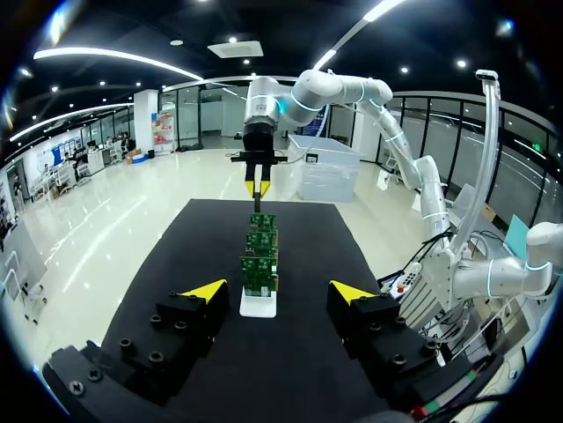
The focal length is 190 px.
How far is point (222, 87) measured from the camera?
175.47 inches

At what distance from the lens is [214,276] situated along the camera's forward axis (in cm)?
44.4

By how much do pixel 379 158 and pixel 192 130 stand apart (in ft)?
19.481

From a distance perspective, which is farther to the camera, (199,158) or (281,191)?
(199,158)

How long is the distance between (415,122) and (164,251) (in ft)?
17.393

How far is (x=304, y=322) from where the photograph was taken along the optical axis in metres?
0.352

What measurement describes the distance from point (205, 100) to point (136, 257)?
5156 mm

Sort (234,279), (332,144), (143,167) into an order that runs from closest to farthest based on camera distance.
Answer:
(234,279), (332,144), (143,167)

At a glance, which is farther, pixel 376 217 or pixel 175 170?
pixel 175 170

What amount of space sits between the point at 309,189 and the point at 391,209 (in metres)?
1.470

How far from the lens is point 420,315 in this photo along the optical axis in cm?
52.7

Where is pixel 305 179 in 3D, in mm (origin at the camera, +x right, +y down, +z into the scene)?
(292, -462, 2397)

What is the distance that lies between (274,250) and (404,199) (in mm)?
3696

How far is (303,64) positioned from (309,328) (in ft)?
16.713

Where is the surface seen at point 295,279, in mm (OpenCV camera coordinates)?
(30, 169, 461)

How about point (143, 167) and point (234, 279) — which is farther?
point (143, 167)

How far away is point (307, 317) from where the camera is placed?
1.189ft

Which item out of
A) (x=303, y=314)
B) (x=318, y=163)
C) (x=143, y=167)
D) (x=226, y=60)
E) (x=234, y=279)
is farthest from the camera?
(x=143, y=167)

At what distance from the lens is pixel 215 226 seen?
25.33 inches

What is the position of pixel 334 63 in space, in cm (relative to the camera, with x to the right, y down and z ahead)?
(121.2, -355.6, 318.0)

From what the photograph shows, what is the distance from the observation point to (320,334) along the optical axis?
12.79 inches

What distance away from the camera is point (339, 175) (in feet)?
7.969

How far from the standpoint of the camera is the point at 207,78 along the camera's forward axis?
4298 millimetres
